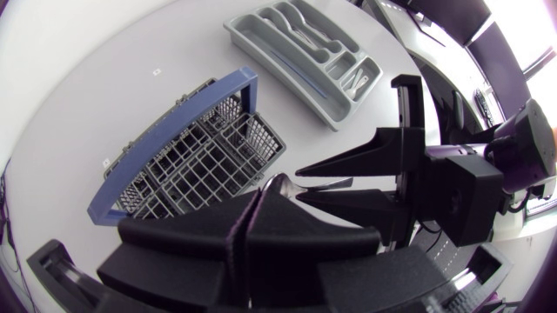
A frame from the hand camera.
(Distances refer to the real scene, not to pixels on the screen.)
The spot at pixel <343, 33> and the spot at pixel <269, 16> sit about 22 cm from each other.
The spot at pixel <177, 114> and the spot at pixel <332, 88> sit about 36 cm from each other.
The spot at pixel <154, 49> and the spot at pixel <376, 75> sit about 61 cm from each other.
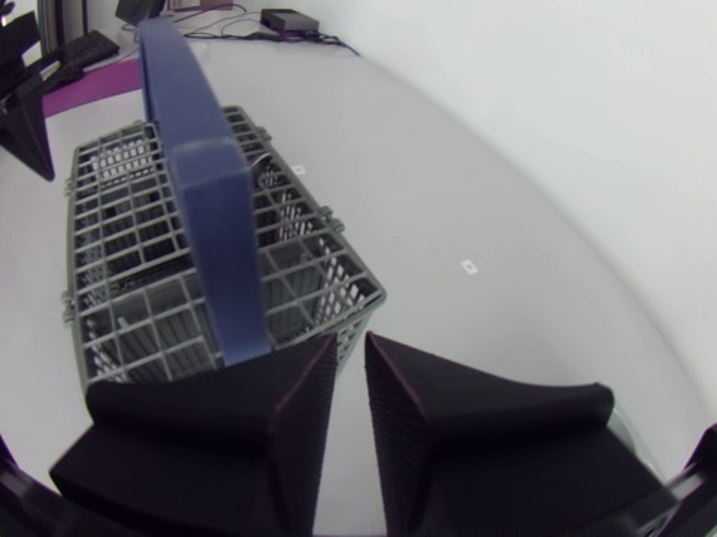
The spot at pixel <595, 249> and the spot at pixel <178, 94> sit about 58 cm from each other.
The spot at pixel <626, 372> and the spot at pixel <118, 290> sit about 50 cm from each other.
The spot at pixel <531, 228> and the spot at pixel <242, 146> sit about 40 cm from each other.
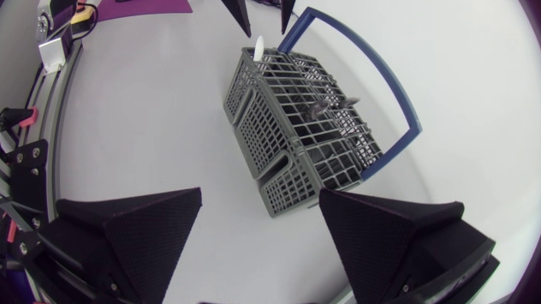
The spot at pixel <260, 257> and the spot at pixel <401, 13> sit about 83 cm from each other.
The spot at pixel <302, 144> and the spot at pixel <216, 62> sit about 31 cm from each other.
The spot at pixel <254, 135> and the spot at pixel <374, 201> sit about 20 cm from each other.
